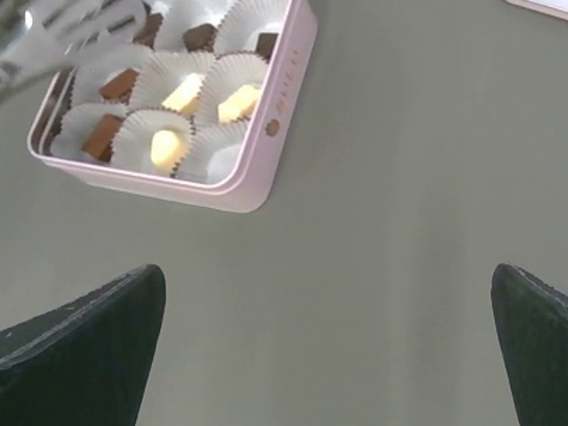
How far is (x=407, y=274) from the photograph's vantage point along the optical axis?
0.36 m

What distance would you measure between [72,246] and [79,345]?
1.241 ft

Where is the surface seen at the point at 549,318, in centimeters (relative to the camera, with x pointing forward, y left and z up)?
(10.5, -5.3, -2.1)

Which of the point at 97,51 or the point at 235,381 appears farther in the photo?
the point at 235,381

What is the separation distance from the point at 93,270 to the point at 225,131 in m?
0.15

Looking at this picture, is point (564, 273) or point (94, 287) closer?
point (564, 273)

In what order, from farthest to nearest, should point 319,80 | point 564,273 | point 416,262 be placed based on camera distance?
point 319,80, point 416,262, point 564,273

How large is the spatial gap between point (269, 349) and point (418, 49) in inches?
9.65

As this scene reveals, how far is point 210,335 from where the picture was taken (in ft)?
1.30

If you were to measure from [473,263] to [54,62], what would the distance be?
276 millimetres

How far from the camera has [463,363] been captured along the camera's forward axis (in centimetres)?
33.3

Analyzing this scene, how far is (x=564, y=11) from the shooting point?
1.213ft

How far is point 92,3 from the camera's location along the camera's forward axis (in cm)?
31.4

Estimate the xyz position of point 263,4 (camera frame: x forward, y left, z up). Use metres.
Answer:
(0.437, 0.016, 0.165)

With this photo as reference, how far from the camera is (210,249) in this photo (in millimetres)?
416

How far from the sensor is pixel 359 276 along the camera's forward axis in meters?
0.37

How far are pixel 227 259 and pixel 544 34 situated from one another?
0.929ft

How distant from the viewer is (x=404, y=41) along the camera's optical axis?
0.41m

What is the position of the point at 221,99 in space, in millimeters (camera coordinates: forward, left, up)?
(427, 47, 87)

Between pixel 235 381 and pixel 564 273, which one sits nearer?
pixel 564 273

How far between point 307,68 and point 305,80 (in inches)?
0.45

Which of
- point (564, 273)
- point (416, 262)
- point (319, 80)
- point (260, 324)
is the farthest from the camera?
point (319, 80)

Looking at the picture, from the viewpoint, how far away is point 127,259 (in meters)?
0.44
